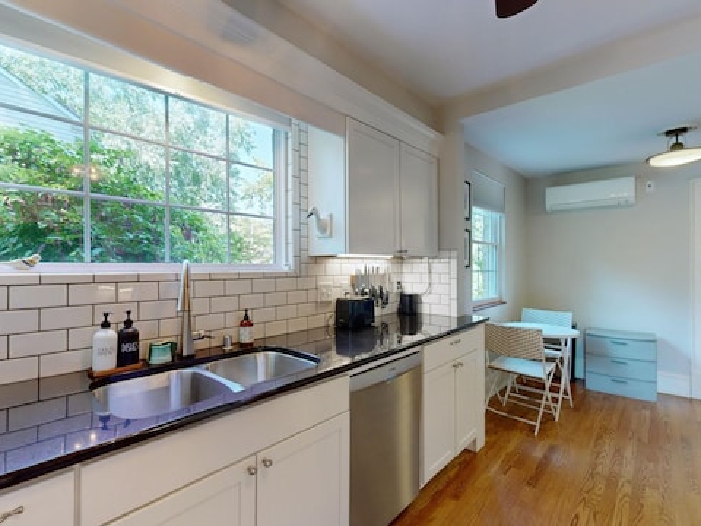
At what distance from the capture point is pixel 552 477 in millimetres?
2218

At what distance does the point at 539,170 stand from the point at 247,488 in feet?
14.2

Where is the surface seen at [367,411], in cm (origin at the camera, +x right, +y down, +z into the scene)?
(6, 63, 148)

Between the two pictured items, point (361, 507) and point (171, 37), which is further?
point (361, 507)

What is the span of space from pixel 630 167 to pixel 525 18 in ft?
9.94

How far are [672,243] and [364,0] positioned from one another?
155 inches

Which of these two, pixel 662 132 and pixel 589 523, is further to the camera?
pixel 662 132

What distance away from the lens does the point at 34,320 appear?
104 cm

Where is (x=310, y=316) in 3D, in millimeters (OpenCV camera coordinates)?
(-249, 315, 2027)

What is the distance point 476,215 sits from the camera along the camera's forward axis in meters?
3.61

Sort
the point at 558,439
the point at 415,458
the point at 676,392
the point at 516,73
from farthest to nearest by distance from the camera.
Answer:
the point at 676,392 → the point at 558,439 → the point at 516,73 → the point at 415,458

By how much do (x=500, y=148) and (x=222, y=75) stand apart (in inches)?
110

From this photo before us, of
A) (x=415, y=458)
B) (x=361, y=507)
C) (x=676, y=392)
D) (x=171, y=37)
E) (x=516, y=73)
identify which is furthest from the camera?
(x=676, y=392)

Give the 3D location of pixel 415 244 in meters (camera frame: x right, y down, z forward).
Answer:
(0.43, -0.12, 2.40)

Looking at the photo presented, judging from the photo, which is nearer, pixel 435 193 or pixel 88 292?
pixel 88 292

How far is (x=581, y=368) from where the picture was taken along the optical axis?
394 cm

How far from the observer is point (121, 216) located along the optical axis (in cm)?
137

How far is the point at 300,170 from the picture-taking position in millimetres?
1998

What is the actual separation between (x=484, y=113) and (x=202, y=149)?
1.92 m

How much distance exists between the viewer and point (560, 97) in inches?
90.1

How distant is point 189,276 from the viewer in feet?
4.55

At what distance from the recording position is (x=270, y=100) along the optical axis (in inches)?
59.4

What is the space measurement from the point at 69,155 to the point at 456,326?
211 cm
